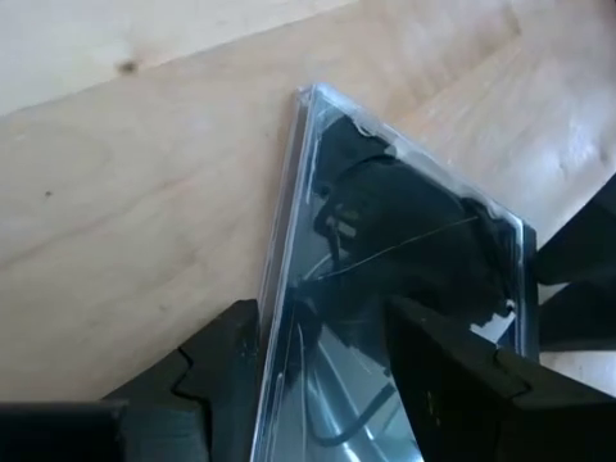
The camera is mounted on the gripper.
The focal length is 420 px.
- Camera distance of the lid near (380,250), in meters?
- I'd estimate 0.131 m.
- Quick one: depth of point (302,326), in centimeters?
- 11.0 cm.
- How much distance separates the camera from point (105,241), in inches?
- Estimated at 3.2 in.
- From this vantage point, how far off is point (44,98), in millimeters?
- Maybe 77 mm.
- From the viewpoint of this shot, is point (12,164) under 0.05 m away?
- no
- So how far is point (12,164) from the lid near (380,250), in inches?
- 3.9 in
